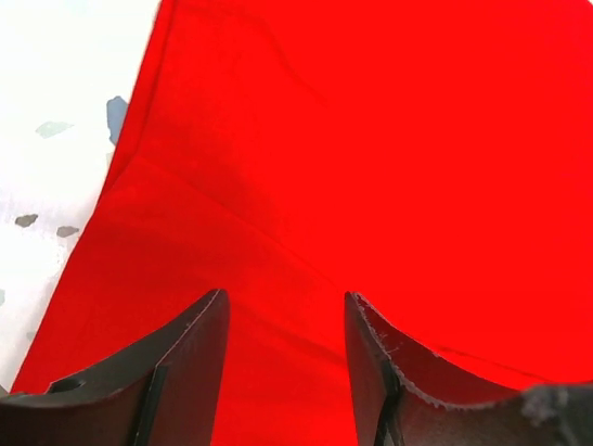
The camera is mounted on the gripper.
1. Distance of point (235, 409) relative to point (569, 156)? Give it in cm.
28.2 cm.
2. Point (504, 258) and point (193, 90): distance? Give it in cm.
23.1 cm.
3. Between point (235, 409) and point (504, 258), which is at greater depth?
Point (504, 258).
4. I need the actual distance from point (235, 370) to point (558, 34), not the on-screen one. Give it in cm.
29.5 cm.
